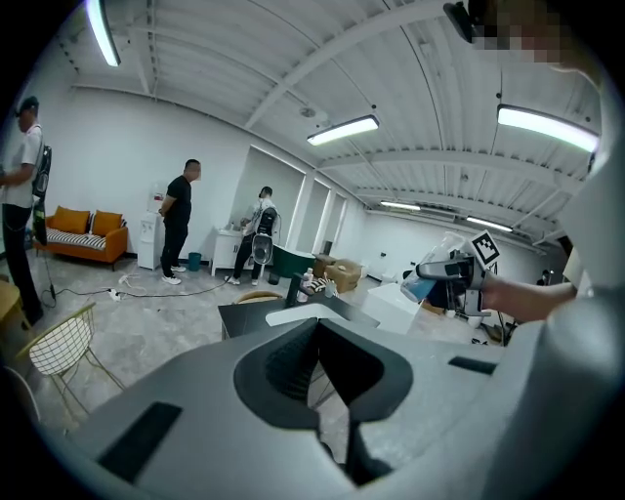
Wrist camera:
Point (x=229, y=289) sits 1959 millimetres from the camera.
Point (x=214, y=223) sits 2354 millimetres from the camera.
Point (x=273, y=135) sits 2358 millimetres from the camera.
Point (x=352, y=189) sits 4249 millimetres from the camera.
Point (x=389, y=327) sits 1656 millimetres from the camera.
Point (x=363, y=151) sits 2384 millimetres from the camera.
